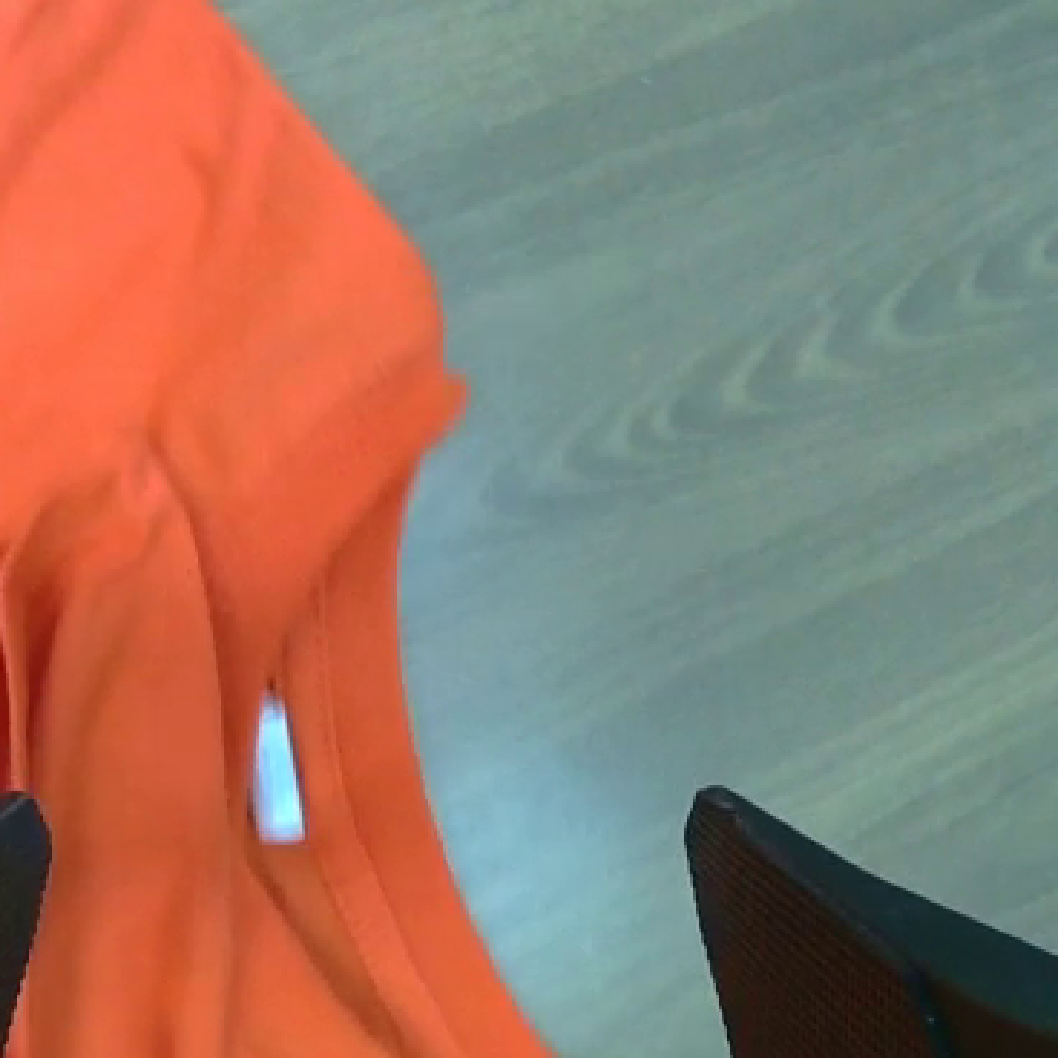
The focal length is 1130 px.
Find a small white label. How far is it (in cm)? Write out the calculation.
Position in the image: (274, 777)
Edges: (266, 697), (282, 843)
Apparent size = √((282 − 266)² + (843 − 697)²) = 147 px
True size ≈ 3.2 cm
Depth = focal length × true size ÷ apparent size = 1130 × 3.2 ÷ 147 = 24.6 cm
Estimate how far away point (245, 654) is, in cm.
23.7
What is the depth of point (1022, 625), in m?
0.29
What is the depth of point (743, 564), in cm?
27.2
